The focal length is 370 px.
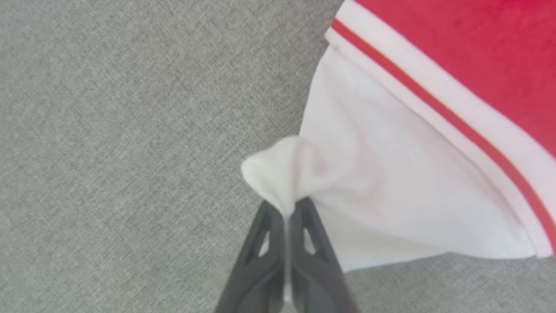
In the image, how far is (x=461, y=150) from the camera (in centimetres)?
13.8

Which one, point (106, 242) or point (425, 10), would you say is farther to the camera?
point (106, 242)

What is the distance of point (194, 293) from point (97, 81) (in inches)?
4.43

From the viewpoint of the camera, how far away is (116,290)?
179 mm

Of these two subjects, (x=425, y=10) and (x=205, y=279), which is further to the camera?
(x=205, y=279)

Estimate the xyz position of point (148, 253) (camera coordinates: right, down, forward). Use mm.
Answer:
(-62, 47, 175)

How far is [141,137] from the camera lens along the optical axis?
17.7 centimetres

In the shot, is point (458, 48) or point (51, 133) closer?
point (458, 48)

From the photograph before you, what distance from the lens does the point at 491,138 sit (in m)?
0.135

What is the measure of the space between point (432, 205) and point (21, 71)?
0.213 metres

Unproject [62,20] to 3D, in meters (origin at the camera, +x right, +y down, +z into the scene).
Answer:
(-0.109, -0.069, 0.193)

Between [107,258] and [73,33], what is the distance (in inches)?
4.47

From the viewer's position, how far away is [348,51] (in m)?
0.150

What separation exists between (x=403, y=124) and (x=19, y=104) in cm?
19.3

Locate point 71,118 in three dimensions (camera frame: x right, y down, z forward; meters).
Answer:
(-0.103, -0.019, 0.188)

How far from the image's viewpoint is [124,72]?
18.1cm

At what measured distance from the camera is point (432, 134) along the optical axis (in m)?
0.142

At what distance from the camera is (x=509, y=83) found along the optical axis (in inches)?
5.32

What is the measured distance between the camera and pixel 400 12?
0.143 metres

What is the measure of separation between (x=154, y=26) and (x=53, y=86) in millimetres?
62

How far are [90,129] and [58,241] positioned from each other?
0.060m
